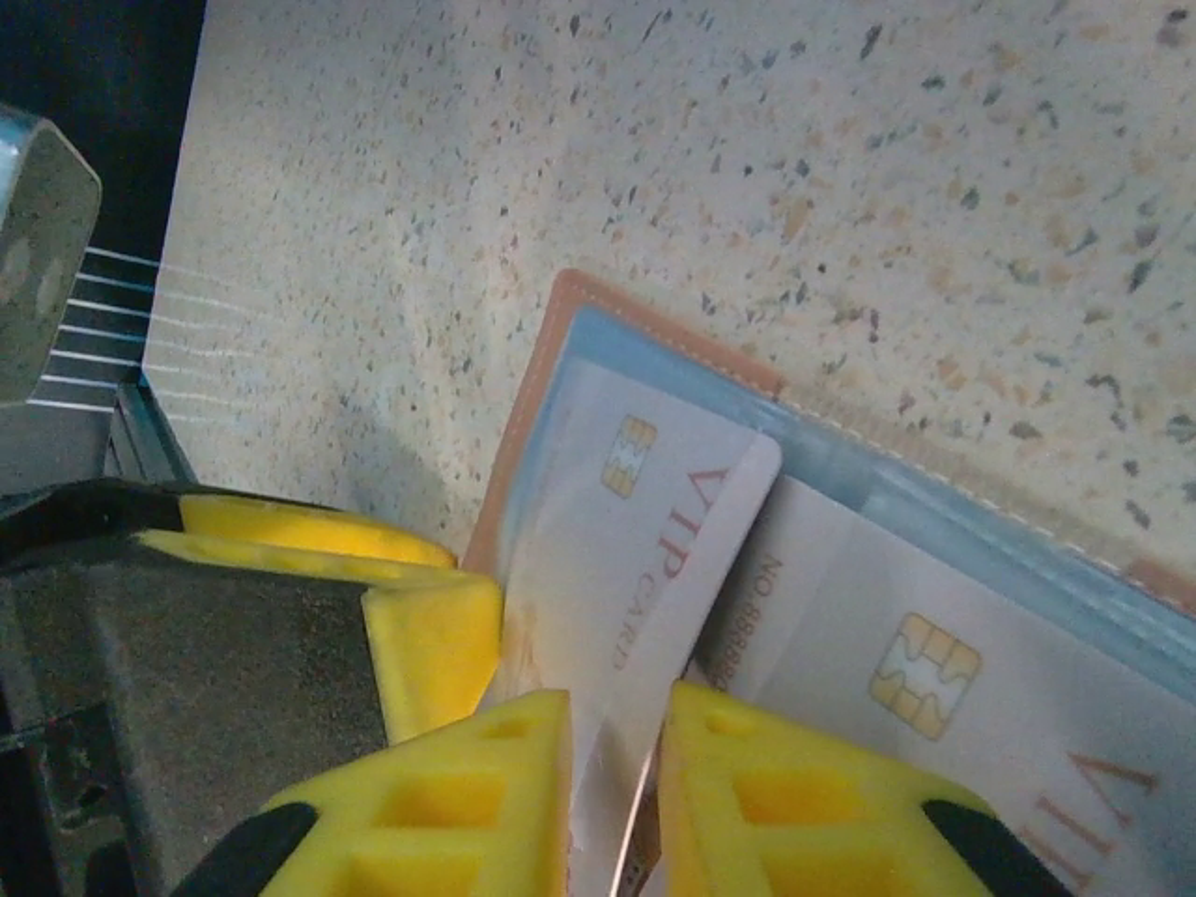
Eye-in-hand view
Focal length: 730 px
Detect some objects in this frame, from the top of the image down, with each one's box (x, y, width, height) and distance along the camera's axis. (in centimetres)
1. white VIP card: [490, 361, 291, 536]; 10.8 cm
2. white VIP card: [699, 478, 497, 419]; 9.0 cm

